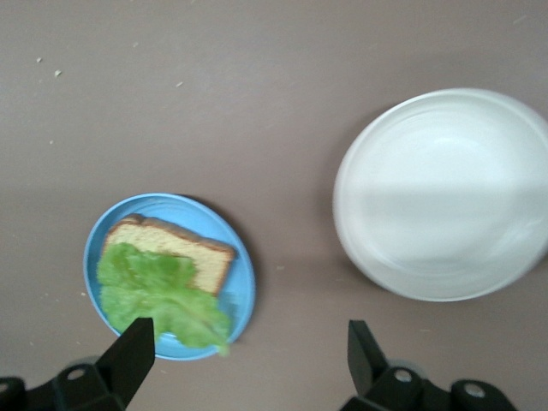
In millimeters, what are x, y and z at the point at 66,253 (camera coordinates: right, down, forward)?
(-260, 58, 407)

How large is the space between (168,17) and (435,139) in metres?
0.289

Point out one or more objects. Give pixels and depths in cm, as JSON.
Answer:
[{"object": "blue plate", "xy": [243, 291], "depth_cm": 36.1}, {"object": "bread", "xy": [185, 248], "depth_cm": 35.5}, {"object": "lettuce", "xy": [155, 294], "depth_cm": 35.8}]

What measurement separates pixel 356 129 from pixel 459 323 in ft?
0.764

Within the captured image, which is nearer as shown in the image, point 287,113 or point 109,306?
point 287,113

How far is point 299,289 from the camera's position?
0.370 metres

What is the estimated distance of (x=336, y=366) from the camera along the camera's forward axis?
1.257 ft

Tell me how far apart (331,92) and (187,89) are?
148 millimetres

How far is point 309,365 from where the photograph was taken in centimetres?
38.8

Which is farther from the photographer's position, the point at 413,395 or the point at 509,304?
the point at 509,304

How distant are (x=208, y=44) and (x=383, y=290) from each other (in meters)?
0.313

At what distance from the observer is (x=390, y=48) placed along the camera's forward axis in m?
0.306

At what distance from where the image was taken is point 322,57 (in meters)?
0.317

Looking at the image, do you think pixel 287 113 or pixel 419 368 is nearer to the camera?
pixel 287 113

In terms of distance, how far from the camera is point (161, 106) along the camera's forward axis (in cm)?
35.1

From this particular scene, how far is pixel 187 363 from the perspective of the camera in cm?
41.3

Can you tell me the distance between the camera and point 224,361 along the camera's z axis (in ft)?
1.329

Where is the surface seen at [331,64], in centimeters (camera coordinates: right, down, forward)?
(5.3, -13.7, 31.7)
